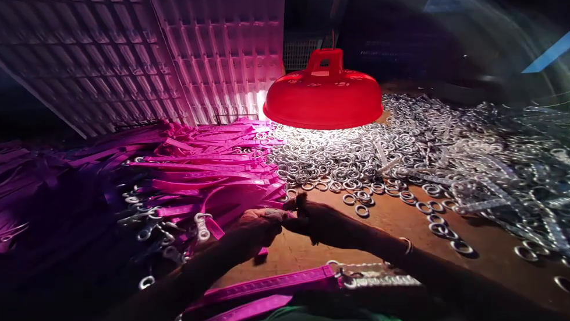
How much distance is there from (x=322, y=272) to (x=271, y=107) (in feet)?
1.35

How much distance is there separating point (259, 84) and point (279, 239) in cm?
52.5

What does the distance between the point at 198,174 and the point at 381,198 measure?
42.9 centimetres

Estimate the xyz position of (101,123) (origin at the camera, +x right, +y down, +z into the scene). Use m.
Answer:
(-0.586, -0.156, 0.500)

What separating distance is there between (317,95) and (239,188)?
0.979ft

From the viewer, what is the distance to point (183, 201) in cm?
36.0

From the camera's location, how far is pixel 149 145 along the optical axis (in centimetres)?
54.3

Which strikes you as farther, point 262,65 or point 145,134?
point 145,134

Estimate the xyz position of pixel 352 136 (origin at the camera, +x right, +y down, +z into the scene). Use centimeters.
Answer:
(19.3, -9.8, 55.0)

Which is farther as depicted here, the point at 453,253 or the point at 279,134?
the point at 279,134

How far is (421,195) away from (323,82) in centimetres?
41.7

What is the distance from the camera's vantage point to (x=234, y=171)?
415 mm

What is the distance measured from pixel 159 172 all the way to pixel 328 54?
48.5 centimetres

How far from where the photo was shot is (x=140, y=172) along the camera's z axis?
0.40 meters

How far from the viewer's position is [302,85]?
1.151 ft

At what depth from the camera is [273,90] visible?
0.39m

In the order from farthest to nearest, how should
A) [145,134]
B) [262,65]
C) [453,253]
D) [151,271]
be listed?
1. [145,134]
2. [262,65]
3. [453,253]
4. [151,271]

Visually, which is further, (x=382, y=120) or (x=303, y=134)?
(x=382, y=120)

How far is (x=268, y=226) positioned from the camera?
0.28 m

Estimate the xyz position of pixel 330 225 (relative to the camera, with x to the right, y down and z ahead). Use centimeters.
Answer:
(5.8, 11.4, 26.4)

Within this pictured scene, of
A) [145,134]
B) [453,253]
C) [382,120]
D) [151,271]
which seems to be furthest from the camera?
[382,120]

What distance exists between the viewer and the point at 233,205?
1.316 feet

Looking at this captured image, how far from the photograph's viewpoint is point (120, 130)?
1.782ft
